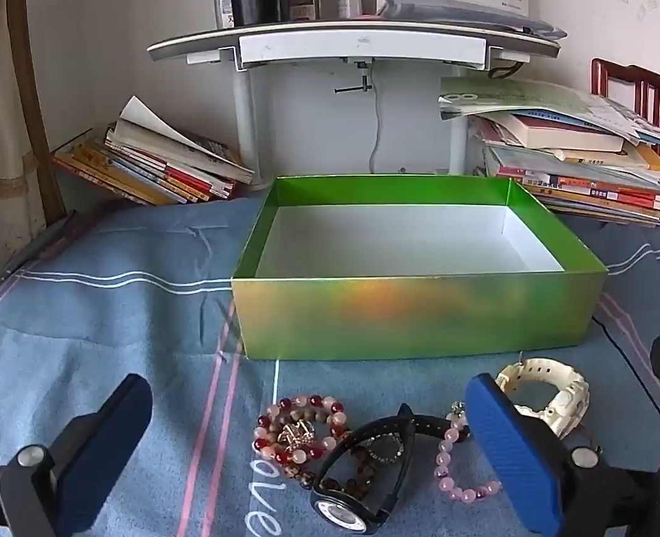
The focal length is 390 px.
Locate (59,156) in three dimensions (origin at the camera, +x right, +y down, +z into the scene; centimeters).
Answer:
(-41.6, -17.5, 46.9)

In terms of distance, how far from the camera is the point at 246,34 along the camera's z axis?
0.314m

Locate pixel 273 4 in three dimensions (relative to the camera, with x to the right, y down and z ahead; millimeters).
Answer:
(-58, -290, 348)

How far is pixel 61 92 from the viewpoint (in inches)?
18.60

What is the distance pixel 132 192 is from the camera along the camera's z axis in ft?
1.716

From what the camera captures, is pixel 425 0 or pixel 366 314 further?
pixel 425 0

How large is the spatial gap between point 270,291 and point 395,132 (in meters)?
0.500

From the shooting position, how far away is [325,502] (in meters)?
0.159

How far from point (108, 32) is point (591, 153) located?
796mm

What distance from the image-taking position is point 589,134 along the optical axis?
0.384m

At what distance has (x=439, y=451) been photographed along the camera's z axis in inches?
8.13

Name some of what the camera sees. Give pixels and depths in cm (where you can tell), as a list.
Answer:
- blue-grey striped bedspread [107,321]: 31.7 cm
- open green cardboard box [415,317]: 25.1 cm
- pale pink bead bracelet [459,474]
- black wristwatch [343,514]: 15.6 cm

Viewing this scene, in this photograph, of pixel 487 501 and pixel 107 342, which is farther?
pixel 107 342

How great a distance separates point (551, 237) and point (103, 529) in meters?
0.413

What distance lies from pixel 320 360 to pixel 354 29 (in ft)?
0.976

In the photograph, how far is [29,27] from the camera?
354 millimetres

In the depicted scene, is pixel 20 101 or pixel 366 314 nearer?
pixel 366 314

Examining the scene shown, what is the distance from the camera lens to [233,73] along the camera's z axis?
519 mm
